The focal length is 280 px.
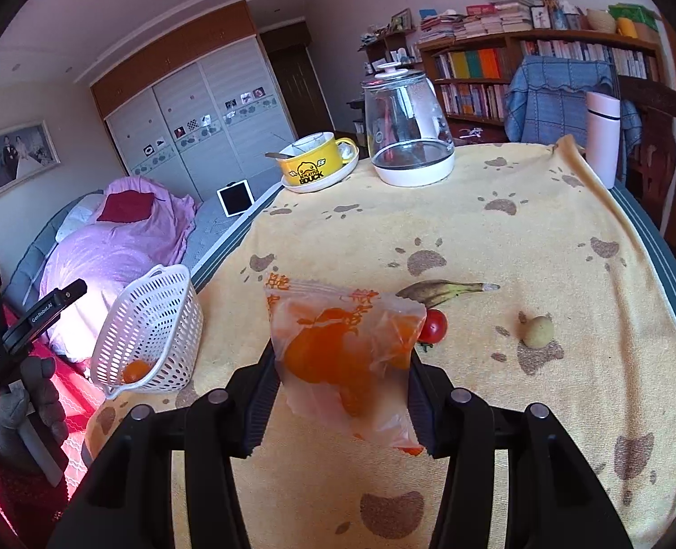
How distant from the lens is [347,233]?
1.224 ft

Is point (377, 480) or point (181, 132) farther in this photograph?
point (181, 132)

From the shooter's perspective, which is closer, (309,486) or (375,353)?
(375,353)

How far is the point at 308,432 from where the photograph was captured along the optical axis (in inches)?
7.50

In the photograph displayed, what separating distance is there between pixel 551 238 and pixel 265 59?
378.7 centimetres

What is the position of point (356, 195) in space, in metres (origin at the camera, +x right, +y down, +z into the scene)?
(0.031, -0.136, 0.463)

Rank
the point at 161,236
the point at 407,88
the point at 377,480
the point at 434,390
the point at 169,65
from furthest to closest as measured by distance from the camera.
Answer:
the point at 169,65 → the point at 161,236 → the point at 407,88 → the point at 377,480 → the point at 434,390

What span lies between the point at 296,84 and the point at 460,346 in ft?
18.496

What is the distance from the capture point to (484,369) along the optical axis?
184 millimetres

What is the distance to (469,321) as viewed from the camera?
0.725 feet

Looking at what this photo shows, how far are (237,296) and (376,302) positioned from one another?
299 mm

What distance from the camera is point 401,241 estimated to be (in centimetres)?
33.1

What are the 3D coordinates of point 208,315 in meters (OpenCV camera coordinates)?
(-0.175, 0.056, 0.342)

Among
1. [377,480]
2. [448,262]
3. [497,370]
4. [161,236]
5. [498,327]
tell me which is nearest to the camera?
[377,480]

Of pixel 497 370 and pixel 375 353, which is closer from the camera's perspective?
pixel 375 353

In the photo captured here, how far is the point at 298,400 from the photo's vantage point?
0.113m

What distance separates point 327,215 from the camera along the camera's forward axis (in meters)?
0.423

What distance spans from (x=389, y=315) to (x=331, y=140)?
0.496m

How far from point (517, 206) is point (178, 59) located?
13.075ft

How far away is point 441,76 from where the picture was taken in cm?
146.1

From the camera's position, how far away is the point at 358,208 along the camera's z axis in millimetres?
418

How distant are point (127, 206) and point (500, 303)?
2194 millimetres

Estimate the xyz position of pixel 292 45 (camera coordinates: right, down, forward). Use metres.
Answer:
(-0.830, -4.141, 3.657)
